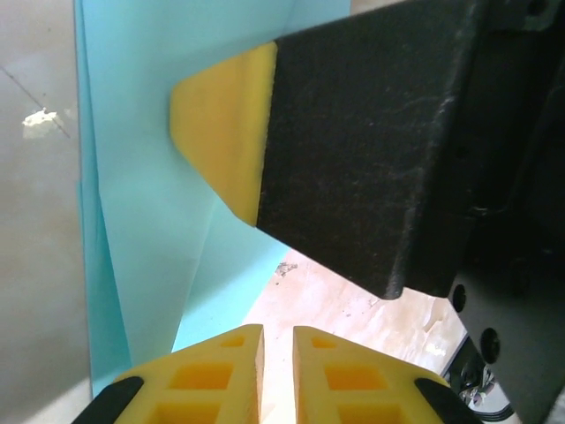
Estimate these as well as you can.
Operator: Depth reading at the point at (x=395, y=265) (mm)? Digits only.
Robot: 64
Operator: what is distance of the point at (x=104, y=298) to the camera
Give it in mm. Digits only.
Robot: 90
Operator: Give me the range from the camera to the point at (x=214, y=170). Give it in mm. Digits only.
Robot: 75
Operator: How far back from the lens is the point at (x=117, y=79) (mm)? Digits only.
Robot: 82
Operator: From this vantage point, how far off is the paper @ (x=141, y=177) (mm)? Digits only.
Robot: 91
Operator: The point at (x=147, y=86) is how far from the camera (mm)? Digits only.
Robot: 88
